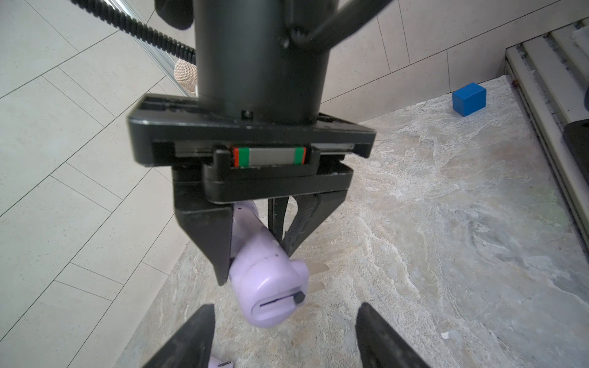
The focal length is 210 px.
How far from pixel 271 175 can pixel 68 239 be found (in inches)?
23.46

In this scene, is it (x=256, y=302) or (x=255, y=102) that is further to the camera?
(x=256, y=302)

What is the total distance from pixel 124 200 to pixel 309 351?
54.3cm

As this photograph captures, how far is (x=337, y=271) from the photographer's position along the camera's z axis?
29.3 centimetres

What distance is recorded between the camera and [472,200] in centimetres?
25.0

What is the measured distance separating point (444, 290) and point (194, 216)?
0.26 meters

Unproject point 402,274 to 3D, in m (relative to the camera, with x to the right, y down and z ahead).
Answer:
(0.138, 0.091, 0.245)

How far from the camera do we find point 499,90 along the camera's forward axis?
0.32 meters

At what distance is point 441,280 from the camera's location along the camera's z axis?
0.723 feet

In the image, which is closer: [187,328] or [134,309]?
[187,328]

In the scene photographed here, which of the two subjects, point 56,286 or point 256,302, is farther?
point 56,286

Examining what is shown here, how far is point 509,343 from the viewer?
17.0 centimetres

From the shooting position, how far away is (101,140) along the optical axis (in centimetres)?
49.9

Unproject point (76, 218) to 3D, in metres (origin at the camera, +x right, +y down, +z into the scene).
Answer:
(-0.467, 0.051, 0.457)

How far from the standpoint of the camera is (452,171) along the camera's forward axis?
0.28 metres

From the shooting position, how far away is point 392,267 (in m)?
0.25

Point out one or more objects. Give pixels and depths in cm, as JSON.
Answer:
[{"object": "purple flashlight", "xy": [271, 286], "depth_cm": 10.6}]

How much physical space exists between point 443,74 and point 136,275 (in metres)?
0.82
